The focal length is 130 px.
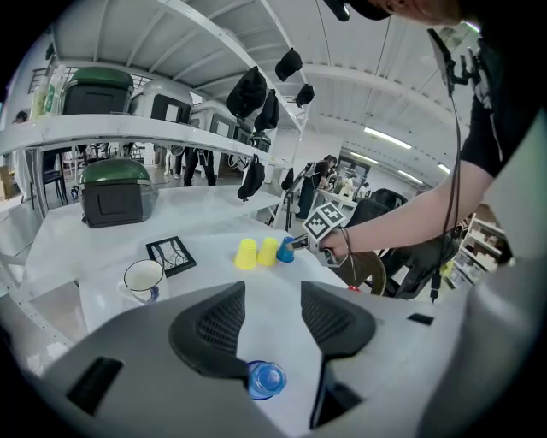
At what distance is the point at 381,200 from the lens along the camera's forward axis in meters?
0.821

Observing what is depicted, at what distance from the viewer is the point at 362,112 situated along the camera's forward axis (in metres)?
2.155

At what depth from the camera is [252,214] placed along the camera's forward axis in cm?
200.1

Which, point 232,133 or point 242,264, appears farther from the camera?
point 232,133

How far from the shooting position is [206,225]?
1.990 ft

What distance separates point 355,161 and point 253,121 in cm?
490.3

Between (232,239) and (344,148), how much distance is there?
19.131 ft

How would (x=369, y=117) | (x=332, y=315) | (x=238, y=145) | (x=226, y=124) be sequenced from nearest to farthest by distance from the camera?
1. (x=332, y=315)
2. (x=238, y=145)
3. (x=226, y=124)
4. (x=369, y=117)

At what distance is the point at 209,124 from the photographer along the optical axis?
22.85 inches

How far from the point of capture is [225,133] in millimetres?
729

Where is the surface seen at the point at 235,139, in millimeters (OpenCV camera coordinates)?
(-288, -622, 892)

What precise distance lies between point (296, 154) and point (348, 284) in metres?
1.374

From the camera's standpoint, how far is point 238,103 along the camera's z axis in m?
0.449

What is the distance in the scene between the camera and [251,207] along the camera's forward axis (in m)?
0.974

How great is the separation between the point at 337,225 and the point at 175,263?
44.2 cm

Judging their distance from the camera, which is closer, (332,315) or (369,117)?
(332,315)

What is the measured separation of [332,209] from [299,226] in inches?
88.41

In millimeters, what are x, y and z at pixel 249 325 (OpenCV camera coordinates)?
(-49, 228, 226)

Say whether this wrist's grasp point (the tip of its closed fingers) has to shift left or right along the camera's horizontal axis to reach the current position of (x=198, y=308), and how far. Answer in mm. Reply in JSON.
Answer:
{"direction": "left", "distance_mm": 53}

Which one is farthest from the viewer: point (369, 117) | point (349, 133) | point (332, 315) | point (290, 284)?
point (349, 133)

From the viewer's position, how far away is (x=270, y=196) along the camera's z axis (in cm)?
150.9

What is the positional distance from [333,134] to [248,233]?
524.5 centimetres

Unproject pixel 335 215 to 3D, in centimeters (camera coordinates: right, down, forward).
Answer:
(16.1, -0.9, 31.0)

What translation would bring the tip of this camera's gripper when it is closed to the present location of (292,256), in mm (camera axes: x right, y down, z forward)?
(66, 84, 347)

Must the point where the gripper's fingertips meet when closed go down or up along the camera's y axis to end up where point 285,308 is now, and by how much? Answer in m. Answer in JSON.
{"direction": "down", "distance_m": 0.172}

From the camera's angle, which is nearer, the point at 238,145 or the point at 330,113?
the point at 238,145

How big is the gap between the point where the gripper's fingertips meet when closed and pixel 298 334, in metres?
0.239
